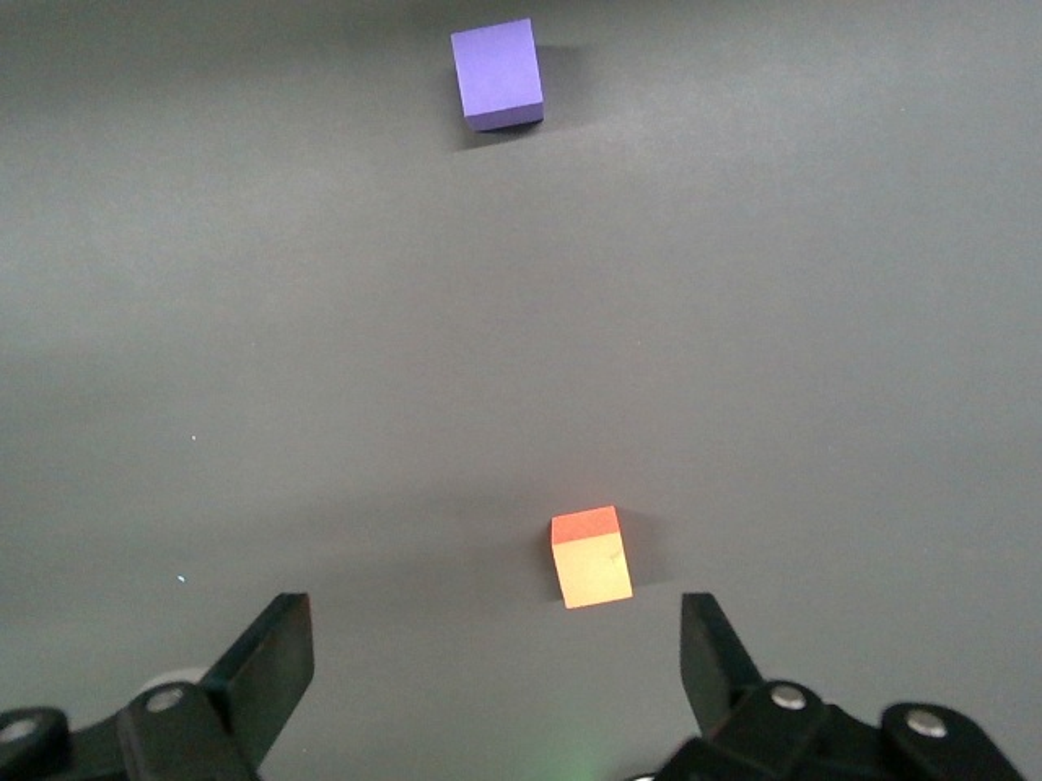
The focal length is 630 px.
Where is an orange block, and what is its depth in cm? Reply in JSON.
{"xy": [590, 555], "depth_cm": 55.2}
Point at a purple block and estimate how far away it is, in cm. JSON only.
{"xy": [499, 72], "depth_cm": 47.5}
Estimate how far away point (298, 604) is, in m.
0.144
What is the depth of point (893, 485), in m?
0.586
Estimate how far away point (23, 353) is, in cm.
59.5
